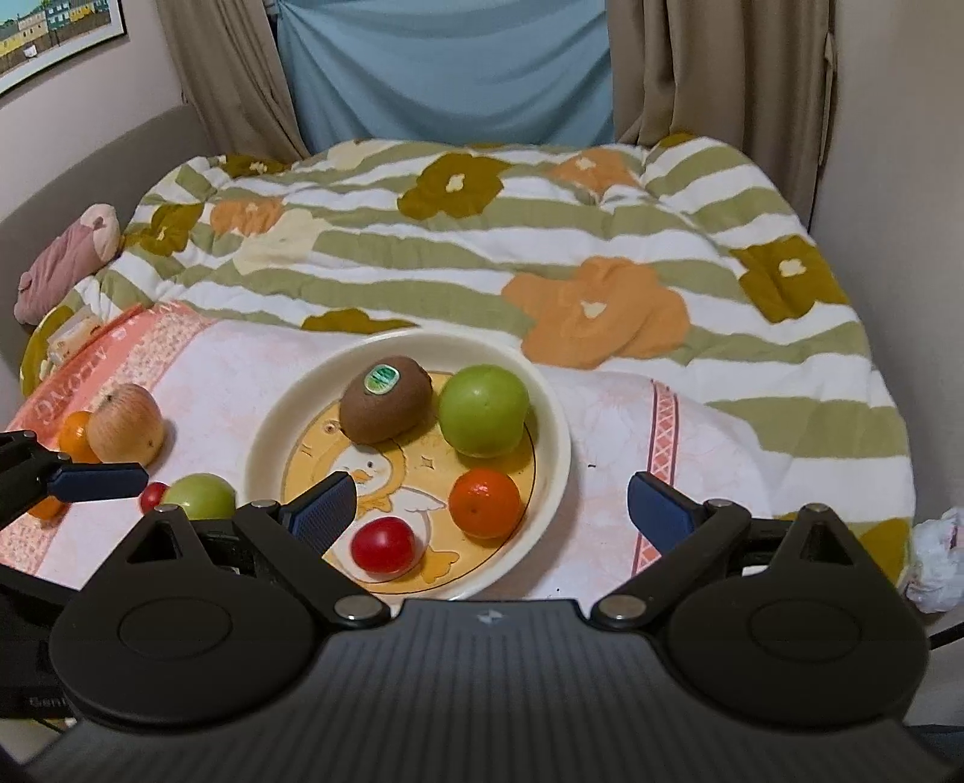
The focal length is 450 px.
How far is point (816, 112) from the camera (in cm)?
80.0
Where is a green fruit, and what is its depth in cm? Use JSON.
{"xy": [205, 496], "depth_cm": 22.1}
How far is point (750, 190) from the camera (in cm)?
76.0
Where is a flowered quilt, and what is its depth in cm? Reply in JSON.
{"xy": [664, 262], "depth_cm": 66.5}
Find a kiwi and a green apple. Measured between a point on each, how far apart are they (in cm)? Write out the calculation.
Kiwi: at (390, 395), depth: about 26.8 cm
Green apple: at (483, 403), depth: about 24.3 cm
Difference in the image plane: about 5.7 cm
Depth difference = 26.8 - 24.3 = 2.5 cm
Distance = sqrt(difference in the image plane^2 + depth difference^2) = sqrt(5.7^2 + 2.5^2) = 6.2 cm
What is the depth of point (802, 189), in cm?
97.7
